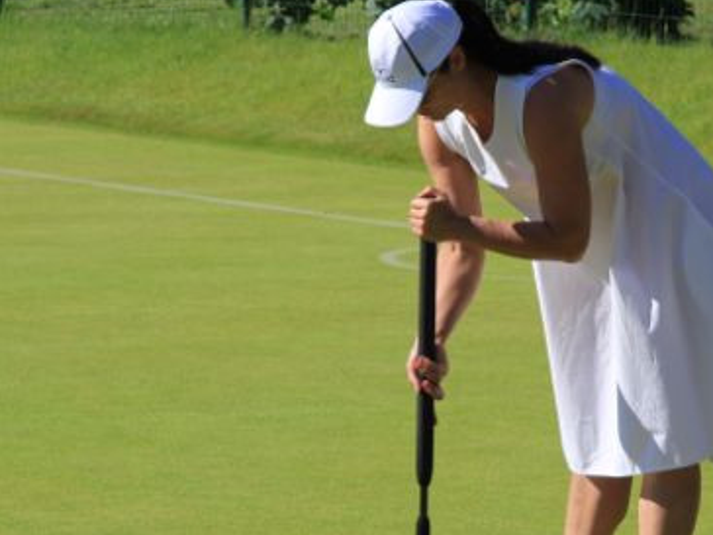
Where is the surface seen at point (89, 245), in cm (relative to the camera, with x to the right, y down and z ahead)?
(-143, -11, 1666)

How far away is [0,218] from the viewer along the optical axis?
59.1ft

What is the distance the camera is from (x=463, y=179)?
7638 mm

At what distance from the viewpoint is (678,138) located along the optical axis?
7.52m

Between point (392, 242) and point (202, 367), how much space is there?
15.1ft

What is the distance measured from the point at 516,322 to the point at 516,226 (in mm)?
6808

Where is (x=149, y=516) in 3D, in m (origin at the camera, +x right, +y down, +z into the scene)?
(-0.62, 0.75, 9.42)

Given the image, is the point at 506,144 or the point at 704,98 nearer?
the point at 506,144

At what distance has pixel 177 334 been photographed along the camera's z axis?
13.4m

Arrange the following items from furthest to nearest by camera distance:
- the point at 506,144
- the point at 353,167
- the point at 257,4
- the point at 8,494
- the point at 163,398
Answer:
the point at 257,4, the point at 353,167, the point at 163,398, the point at 8,494, the point at 506,144

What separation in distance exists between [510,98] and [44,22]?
2136cm

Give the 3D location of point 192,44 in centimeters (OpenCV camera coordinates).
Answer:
(-138, -188, 2638)

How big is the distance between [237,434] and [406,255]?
5.49m

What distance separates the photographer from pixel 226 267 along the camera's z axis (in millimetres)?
15808

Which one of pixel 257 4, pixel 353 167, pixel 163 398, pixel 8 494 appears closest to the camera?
pixel 8 494

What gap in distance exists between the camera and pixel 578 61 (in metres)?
7.33

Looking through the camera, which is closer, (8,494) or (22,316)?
(8,494)

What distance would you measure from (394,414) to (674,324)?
13.5 feet

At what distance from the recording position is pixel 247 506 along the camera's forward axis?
9.61 meters

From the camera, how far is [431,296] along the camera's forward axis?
768cm

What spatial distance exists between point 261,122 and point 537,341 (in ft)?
35.5

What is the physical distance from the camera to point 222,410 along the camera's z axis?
37.5 ft

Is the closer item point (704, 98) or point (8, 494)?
point (8, 494)
